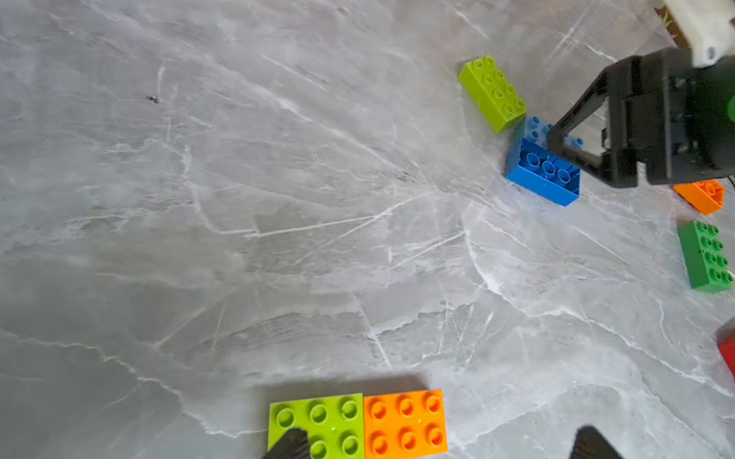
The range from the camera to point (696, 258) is 33.8 cm.
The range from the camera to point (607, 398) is 27.5 cm.
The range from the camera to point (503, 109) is 33.4 cm.
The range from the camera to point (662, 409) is 28.2 cm.
